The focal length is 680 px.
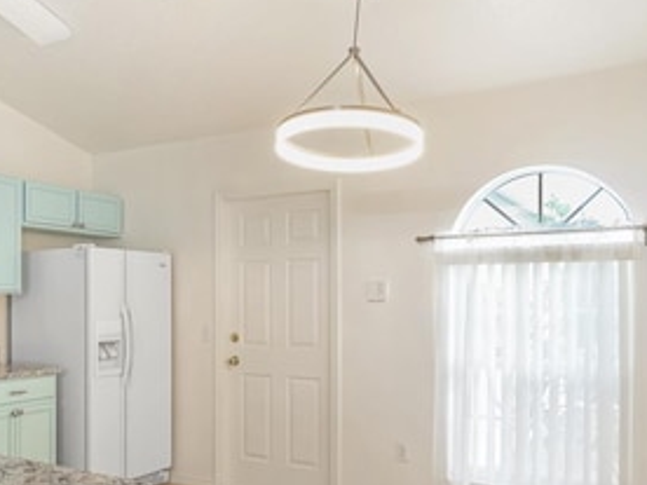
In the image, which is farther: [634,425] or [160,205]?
[160,205]

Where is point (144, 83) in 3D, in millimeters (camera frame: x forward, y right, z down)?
(4198, -1125, -975)

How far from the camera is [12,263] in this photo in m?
4.20

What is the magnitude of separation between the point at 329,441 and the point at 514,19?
2.61 m

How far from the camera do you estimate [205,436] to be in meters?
4.76

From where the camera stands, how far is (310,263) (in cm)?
463

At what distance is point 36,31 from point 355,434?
3031 millimetres

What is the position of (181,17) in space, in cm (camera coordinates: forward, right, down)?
(358, -75, -115)

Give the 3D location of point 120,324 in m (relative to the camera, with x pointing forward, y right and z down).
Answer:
(4.42, -1.38, 0.55)

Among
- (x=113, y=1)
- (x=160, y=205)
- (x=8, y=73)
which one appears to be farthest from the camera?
(x=160, y=205)

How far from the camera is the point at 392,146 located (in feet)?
14.5

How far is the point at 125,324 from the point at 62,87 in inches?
62.8

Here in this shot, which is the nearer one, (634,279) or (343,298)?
(634,279)

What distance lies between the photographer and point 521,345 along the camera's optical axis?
12.8ft

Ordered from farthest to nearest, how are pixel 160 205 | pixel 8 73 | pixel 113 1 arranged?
pixel 160 205, pixel 8 73, pixel 113 1

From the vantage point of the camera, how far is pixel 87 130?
485cm

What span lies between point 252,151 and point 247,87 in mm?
648

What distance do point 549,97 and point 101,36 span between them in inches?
95.4

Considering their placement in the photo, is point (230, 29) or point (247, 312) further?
point (247, 312)

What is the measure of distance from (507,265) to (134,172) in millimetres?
2771

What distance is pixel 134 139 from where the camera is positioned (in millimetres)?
4967

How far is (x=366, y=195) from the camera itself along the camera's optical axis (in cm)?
439

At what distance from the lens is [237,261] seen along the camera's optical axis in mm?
4869
